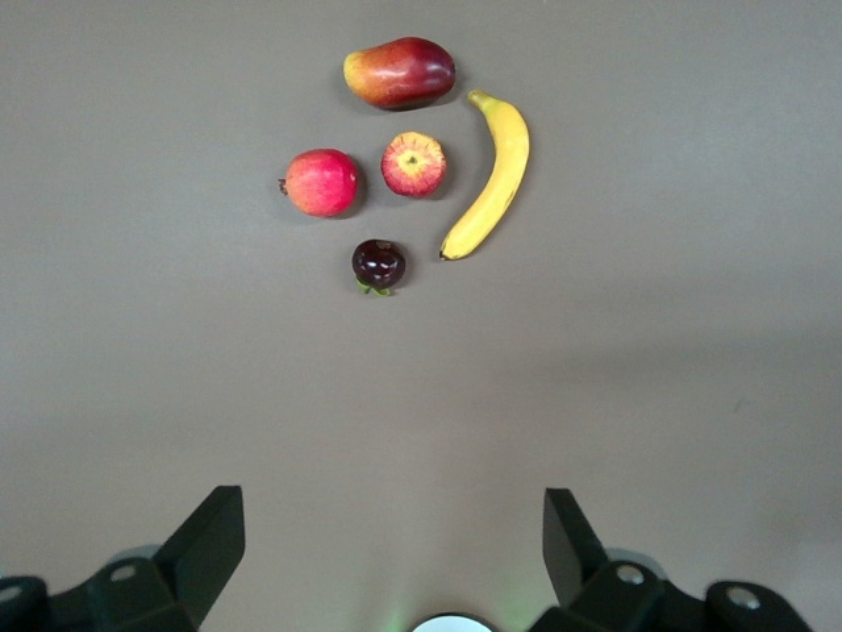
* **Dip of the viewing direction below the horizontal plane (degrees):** 80
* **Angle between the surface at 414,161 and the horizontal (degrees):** 4
